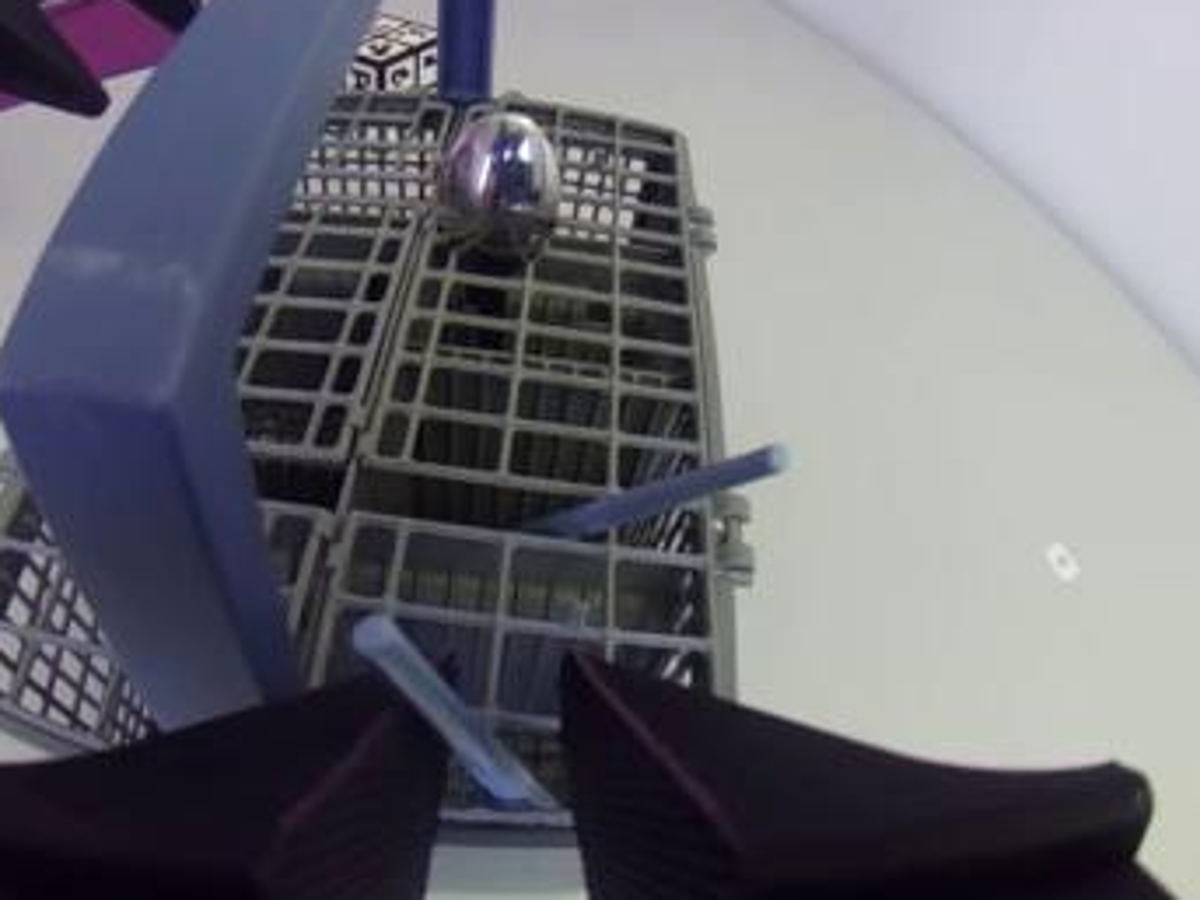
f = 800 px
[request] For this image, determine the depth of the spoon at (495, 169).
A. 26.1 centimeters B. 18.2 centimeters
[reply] B. 18.2 centimeters
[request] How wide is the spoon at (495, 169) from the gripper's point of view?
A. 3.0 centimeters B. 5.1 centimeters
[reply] A. 3.0 centimeters
